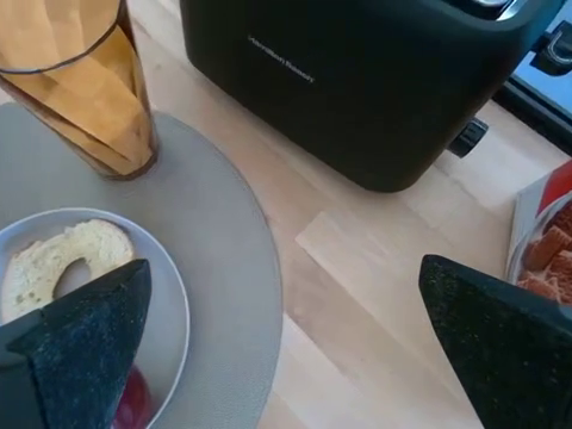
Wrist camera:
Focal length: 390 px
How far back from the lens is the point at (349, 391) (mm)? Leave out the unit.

292

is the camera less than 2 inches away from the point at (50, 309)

no

